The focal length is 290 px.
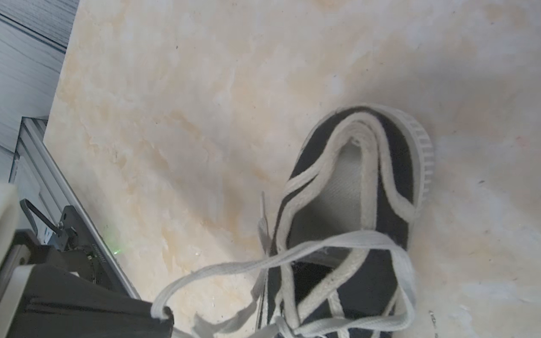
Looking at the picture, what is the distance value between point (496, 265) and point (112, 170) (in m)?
0.374

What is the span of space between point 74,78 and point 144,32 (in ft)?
0.523

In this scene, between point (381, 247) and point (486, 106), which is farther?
point (486, 106)

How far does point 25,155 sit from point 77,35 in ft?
0.785

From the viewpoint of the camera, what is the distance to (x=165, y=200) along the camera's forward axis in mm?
302

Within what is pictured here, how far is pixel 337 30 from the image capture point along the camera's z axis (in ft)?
0.742

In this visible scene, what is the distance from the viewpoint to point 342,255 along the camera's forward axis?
14.6cm

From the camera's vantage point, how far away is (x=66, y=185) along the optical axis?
0.396m

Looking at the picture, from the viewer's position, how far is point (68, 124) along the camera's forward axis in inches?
15.73

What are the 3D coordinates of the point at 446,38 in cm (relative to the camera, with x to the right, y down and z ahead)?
(10.1, -7.0, 19.8)

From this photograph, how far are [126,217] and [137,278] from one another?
0.238 ft

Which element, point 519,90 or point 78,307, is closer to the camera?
point 78,307

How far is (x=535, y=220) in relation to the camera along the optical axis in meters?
0.176

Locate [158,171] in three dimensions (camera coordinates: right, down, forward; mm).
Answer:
(-127, 3, 308)

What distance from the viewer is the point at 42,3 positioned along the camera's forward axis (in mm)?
403

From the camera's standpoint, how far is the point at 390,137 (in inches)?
5.65

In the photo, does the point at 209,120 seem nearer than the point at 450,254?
No

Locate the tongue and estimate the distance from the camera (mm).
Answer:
[311, 279], 151 mm
